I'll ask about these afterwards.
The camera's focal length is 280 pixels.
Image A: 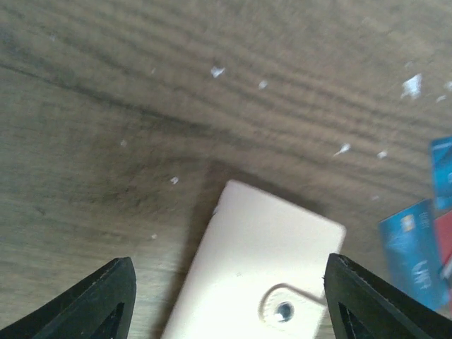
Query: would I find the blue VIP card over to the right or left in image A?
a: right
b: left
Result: a: right
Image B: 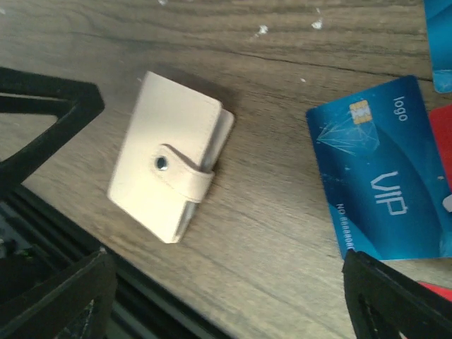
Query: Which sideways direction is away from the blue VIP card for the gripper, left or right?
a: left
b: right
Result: a: left
